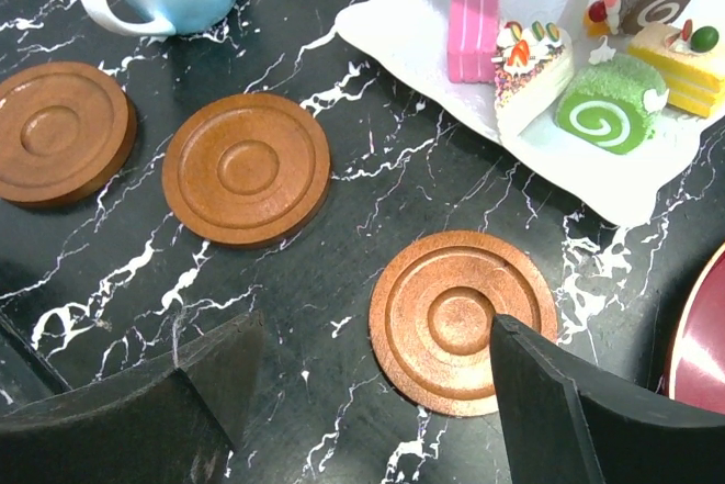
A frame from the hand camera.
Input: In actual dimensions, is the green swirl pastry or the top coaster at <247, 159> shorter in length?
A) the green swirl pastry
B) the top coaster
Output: A
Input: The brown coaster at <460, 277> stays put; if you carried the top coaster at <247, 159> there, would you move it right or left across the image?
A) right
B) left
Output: A
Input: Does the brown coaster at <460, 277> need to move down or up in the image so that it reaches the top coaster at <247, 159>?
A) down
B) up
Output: B
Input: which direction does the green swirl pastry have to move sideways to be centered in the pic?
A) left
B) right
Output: A
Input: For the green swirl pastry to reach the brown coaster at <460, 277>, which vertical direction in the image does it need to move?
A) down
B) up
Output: A
